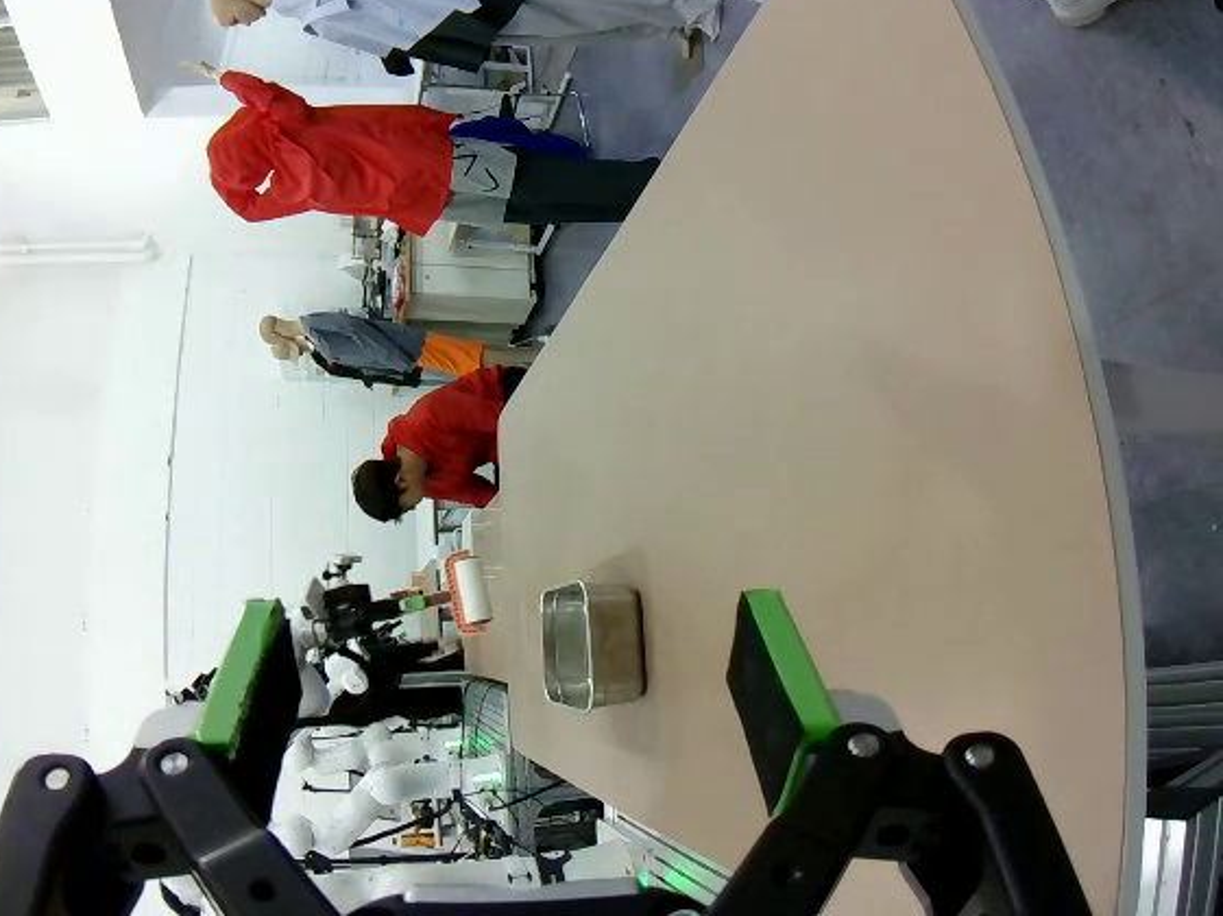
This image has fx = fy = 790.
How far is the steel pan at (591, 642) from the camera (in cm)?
74.0
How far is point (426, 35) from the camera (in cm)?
220.8
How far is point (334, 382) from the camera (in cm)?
521.0
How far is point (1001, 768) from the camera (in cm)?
8.9
